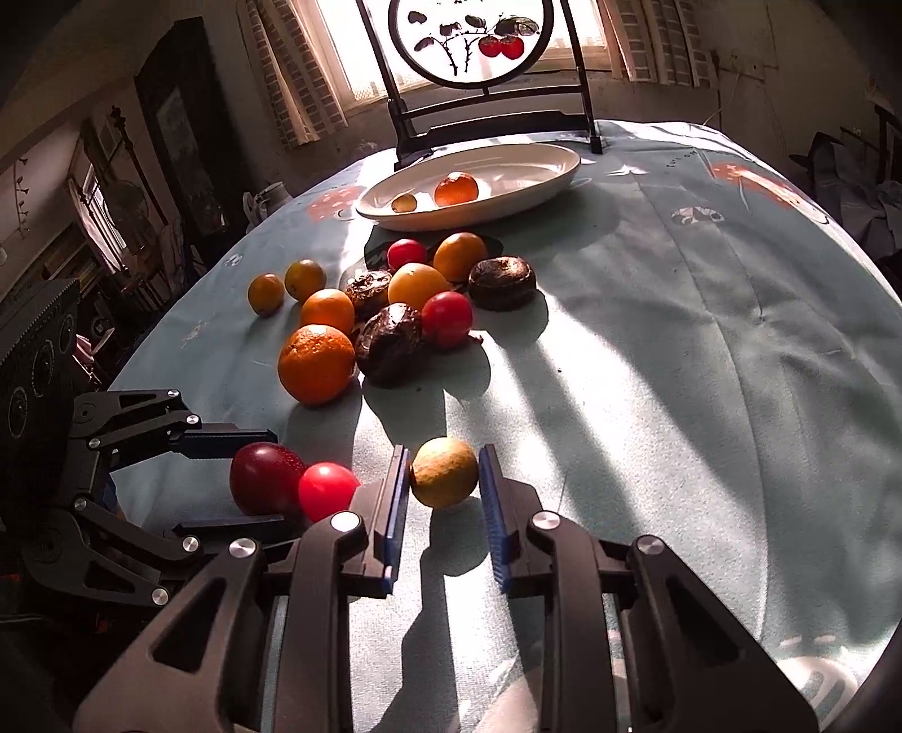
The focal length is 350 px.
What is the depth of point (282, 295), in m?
0.308
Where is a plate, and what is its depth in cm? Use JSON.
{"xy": [541, 183], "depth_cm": 25.6}
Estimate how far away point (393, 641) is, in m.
0.091
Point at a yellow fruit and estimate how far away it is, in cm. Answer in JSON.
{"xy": [443, 472], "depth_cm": 11.8}
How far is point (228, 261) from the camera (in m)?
0.464
